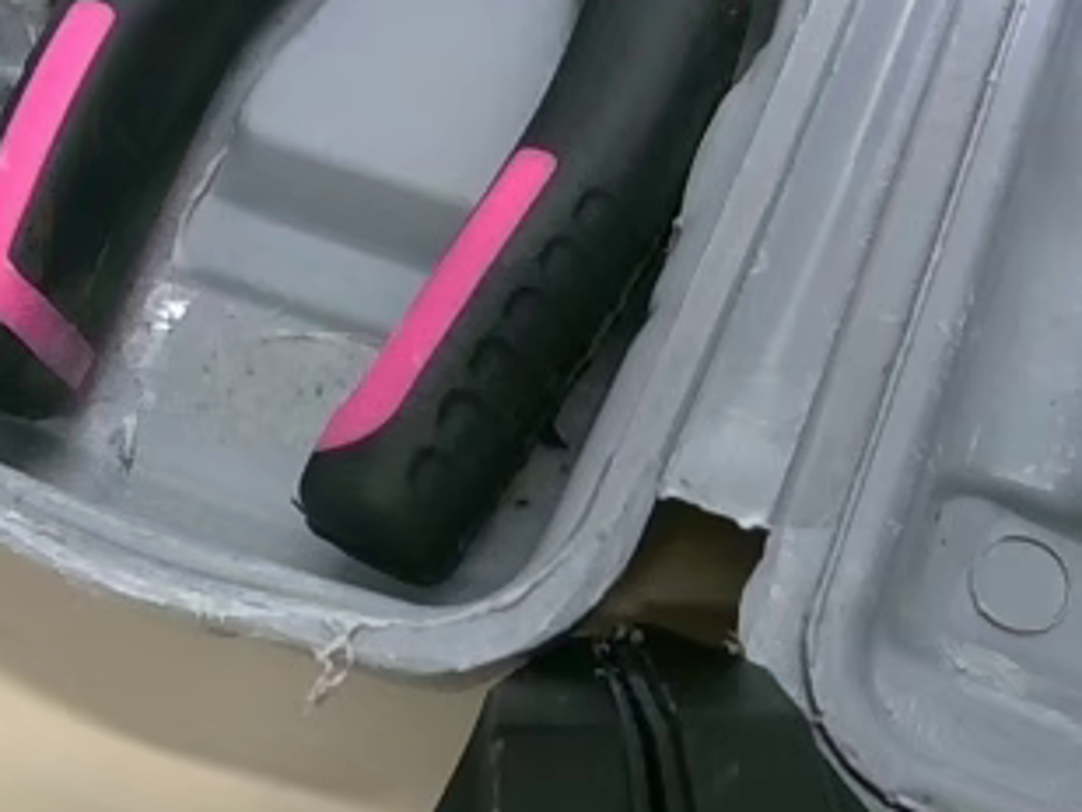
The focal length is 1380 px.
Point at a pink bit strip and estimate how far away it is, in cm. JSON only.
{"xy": [509, 197], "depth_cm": 10.1}
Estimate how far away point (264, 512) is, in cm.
10.8
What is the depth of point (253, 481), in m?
0.109
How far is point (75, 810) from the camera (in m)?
0.105
